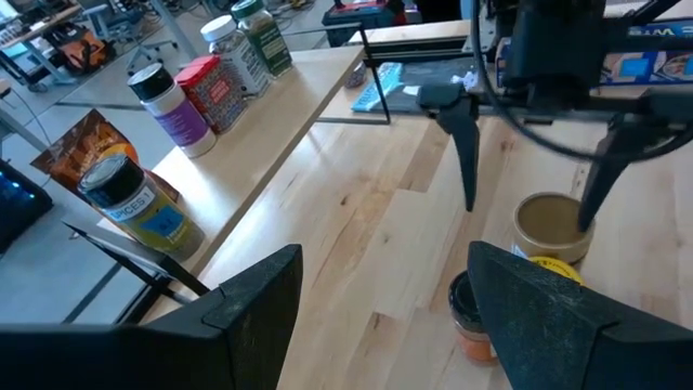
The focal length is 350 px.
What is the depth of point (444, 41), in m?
0.704
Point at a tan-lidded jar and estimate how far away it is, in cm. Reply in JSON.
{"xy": [547, 234], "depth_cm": 27.7}
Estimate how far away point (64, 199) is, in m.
2.613
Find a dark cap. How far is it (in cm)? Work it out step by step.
Location: (112, 180)
Edge pixels: (92, 202), (130, 160)
Span in pixels = √((130 - 92)² + (202 - 160)²) = 57 px
True span ≈ 4.2 cm
Distance from the camera = focal length × true span / span in pixels = 350 × 4.2 / 57 = 25.8 cm
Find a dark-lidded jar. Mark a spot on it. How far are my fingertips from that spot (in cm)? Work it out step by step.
Where the fingertips would meet: at (381, 259), depth ≈ 11.0 cm
Dark-lidded jar: at (253, 17), depth ≈ 47.6 cm
Forward = object depth - fingertip depth = 47.6 - 11.0 = 36.6 cm
Right of the fingertips ≈ -14.0 cm
Down from the fingertips ≈ -26.5 cm
Straight-line distance = √(forward² + right² + down²) = √(36.6² + (-14.0)² + (-26.5)²) = 47.3 cm
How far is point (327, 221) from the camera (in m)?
0.511
